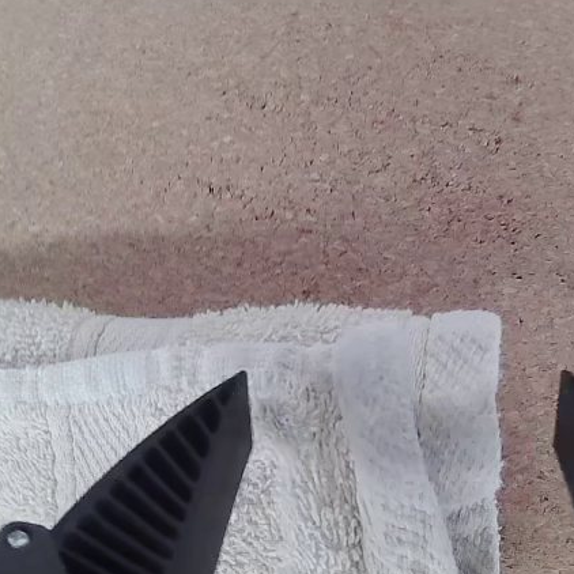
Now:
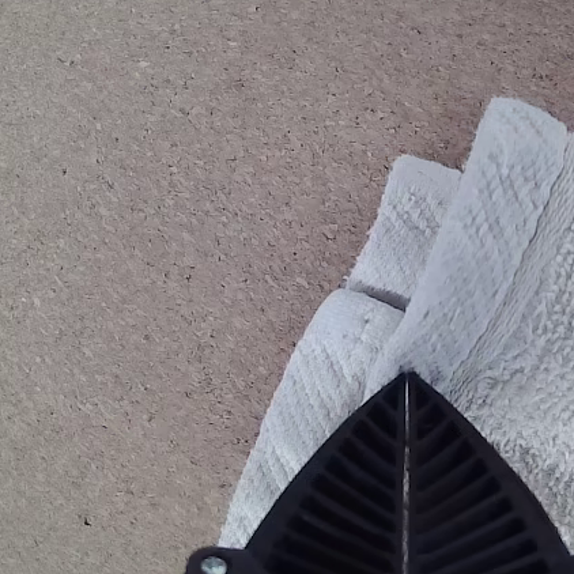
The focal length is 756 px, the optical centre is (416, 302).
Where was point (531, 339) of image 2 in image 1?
out of view
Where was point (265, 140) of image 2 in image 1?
out of view
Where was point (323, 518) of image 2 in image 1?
on the gripper
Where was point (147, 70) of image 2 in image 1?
out of view
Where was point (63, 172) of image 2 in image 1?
out of view
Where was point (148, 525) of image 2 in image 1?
out of view
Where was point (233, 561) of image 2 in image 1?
on the gripper
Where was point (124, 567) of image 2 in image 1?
out of view
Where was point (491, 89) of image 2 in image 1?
out of view
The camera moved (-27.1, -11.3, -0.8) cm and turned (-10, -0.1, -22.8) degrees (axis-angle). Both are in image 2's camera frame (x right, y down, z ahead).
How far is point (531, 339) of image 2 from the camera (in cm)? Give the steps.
Match in image 1: out of view, so can't triangulate
Depth by eye ~ 15.5 cm
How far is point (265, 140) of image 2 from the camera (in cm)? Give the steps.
Match in image 1: out of view, so can't triangulate
Depth by eye ~ 16.7 cm
